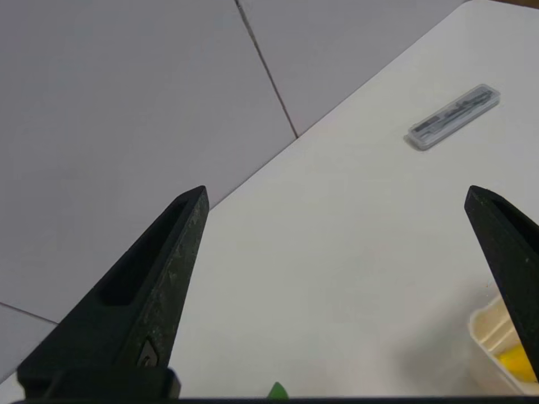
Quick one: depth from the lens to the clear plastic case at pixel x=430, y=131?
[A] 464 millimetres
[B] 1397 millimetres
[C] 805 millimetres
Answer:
[A]
